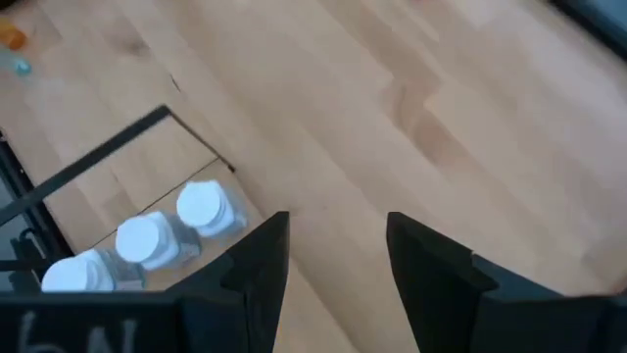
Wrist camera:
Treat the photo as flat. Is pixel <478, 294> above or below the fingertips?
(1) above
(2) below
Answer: (2) below
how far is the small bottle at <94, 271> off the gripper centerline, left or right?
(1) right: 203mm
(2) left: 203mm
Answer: (2) left: 203mm
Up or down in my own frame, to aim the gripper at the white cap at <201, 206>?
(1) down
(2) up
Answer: (1) down
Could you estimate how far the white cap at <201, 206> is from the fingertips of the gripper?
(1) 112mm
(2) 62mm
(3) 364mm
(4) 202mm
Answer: (4) 202mm
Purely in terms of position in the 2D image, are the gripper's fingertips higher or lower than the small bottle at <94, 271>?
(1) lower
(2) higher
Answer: (2) higher
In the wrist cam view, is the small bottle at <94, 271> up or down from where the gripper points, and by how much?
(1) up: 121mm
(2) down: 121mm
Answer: (2) down: 121mm
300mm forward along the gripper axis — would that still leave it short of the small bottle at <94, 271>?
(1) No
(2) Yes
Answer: (1) No
